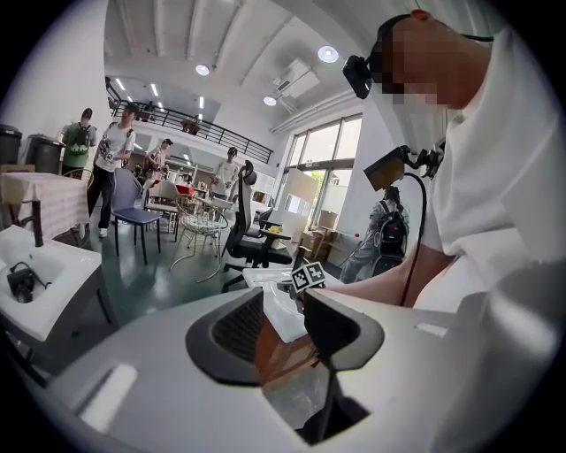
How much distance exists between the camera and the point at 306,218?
3.96m

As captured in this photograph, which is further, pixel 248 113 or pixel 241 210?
pixel 248 113

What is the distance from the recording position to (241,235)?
1022 mm

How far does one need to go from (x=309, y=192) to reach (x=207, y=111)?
5869 millimetres

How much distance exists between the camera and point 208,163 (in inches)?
206.98

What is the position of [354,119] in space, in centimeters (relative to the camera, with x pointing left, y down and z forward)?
(-235.1, -344.5, 339.4)

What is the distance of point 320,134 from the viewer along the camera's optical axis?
4519 mm

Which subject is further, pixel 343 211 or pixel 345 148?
pixel 345 148

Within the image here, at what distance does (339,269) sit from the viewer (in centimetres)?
259.5

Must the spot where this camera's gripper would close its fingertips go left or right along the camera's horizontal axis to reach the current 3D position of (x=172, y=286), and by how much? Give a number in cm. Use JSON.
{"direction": "left", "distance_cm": 91.9}

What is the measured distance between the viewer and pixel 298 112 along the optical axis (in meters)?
4.39

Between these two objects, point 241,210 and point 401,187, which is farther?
point 401,187

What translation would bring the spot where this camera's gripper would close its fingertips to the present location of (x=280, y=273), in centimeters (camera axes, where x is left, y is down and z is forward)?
(1.7, 23.0, 63.5)

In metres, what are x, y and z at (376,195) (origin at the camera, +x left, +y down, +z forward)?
(-1.996, -0.616, 2.467)

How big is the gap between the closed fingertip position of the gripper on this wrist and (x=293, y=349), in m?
0.46

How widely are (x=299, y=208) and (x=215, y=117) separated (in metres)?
5.39

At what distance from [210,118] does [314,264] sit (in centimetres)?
737.3

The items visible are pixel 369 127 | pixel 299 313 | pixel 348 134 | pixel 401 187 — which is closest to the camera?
pixel 299 313

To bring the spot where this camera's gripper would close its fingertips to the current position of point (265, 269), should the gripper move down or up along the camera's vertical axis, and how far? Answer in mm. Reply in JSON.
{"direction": "down", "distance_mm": 200}

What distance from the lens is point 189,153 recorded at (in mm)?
4672

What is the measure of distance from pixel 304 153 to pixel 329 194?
7.908 ft

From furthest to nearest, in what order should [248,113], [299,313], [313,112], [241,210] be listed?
1. [248,113]
2. [313,112]
3. [241,210]
4. [299,313]

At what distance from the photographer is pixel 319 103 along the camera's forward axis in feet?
11.62

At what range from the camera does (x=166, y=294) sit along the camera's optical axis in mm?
765

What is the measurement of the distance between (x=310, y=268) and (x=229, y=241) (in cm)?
91.3

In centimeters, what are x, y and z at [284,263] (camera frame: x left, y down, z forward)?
(-1.7, 33.0, 111.8)

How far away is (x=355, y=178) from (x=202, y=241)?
350.5 cm
